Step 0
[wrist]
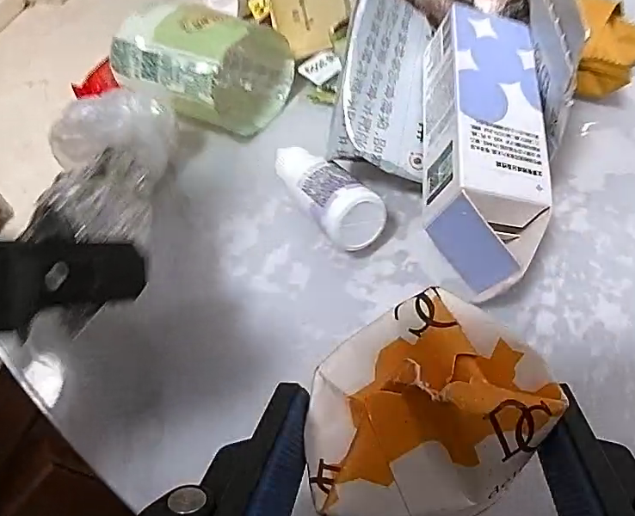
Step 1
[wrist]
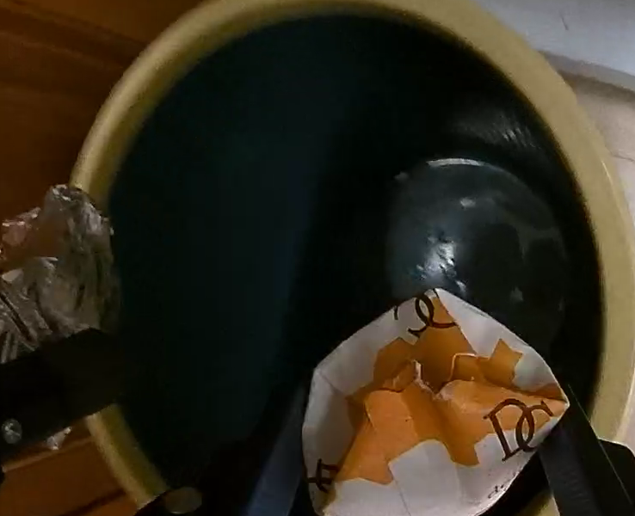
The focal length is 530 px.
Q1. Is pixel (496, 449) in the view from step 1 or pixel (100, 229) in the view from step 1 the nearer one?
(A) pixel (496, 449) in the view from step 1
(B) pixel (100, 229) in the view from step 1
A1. (A)

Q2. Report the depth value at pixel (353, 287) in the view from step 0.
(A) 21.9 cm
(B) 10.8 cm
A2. (A)

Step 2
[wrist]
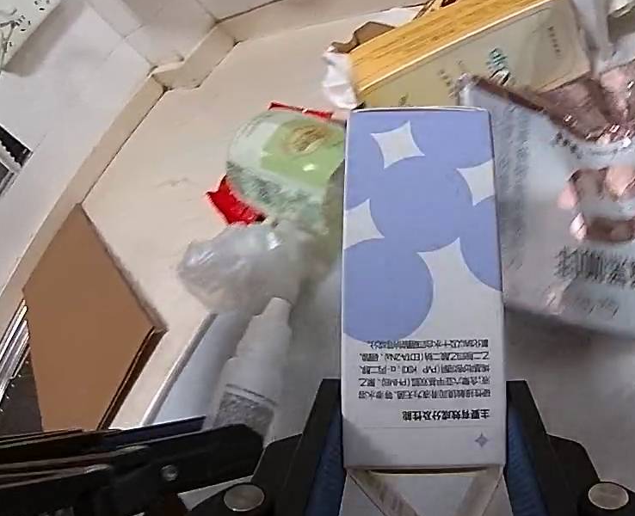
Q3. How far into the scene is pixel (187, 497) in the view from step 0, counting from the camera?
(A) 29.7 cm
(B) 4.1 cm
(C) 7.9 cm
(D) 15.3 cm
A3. (C)

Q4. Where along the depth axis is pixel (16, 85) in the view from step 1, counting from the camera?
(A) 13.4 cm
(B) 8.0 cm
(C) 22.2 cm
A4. (C)

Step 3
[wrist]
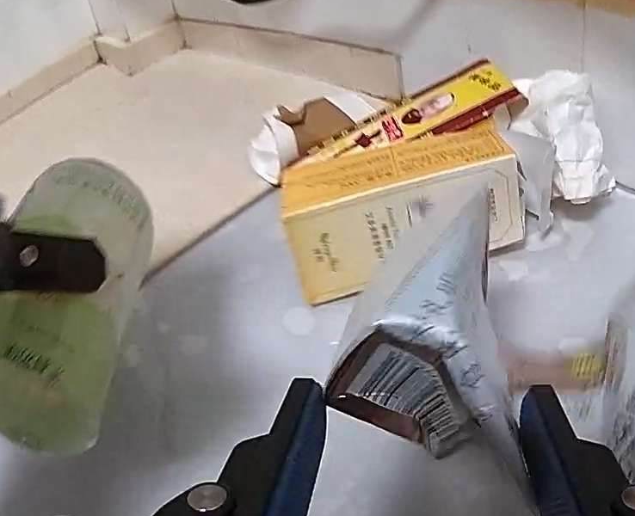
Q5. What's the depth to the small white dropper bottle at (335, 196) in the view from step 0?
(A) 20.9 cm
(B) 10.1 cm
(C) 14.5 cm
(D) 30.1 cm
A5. (A)

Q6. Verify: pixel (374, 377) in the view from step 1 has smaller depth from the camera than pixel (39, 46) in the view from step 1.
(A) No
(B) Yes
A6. (B)

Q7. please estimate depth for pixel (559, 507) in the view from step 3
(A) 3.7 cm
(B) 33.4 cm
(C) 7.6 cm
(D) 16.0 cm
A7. (C)

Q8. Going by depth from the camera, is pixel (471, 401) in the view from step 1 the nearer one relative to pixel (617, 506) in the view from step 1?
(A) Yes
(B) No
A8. (B)

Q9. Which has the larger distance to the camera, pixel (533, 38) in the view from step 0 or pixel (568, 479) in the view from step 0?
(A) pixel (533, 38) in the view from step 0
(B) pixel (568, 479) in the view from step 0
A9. (A)

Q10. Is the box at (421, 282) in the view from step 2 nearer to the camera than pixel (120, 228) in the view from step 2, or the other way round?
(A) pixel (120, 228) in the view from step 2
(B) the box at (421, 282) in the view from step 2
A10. (B)

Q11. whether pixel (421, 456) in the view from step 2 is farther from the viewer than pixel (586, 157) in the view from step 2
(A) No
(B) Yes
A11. (A)

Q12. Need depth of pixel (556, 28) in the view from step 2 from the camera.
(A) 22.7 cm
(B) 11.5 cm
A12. (A)

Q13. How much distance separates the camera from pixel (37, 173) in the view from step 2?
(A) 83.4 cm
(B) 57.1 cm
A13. (A)

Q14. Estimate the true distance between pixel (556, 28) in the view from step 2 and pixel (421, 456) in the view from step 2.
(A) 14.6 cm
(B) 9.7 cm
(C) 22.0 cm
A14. (C)

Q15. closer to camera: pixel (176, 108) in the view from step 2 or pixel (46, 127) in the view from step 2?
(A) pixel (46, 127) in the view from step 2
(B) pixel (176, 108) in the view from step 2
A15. (B)

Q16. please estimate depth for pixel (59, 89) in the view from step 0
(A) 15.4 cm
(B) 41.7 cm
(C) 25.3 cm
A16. (B)

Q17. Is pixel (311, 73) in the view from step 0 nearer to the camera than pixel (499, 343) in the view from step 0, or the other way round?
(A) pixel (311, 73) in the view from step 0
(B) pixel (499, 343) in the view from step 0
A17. (B)

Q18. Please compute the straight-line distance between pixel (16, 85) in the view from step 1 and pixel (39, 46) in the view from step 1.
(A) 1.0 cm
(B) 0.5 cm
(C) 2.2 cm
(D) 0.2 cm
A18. (C)

